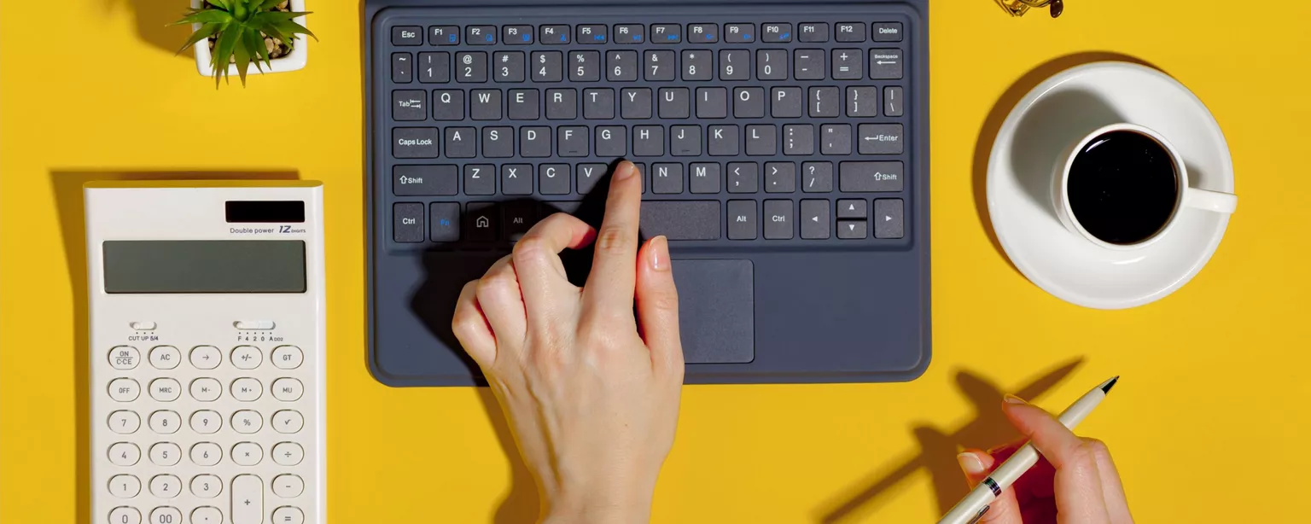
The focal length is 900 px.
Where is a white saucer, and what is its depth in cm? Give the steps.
Pixel: (1066, 127)
Endpoints: (1085, 305), (1121, 61)
Size in the image = √((1121 - 1085)² + (305 - 61)²) = 247 px
Real size ≈ 13.3 cm
Distance from the camera = focal length · real size / size in the image = 900 · 13.3 / 247 = 48.5 cm
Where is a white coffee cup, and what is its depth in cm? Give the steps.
Pixel: (1180, 181)
Endpoints: (1051, 181), (1237, 197)
Size in the image = √((1237 - 1051)² + (197 - 181)²) = 187 px
Real size ≈ 9.0 cm
Distance from the camera = focal length · real size / size in the image = 900 · 9.0 / 187 = 43.3 cm
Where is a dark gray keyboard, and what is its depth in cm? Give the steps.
Pixel: (655, 110)
Endpoints: (375, 122), (914, 130)
Size in the image = √((914 - 375)² + (130 - 122)²) = 539 px
Real size ≈ 28.3 cm
Distance from the camera = focal length · real size / size in the image = 900 · 28.3 / 539 = 47.3 cm
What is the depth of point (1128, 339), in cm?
51.4
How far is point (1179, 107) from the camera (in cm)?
48.2
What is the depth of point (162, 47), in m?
0.502
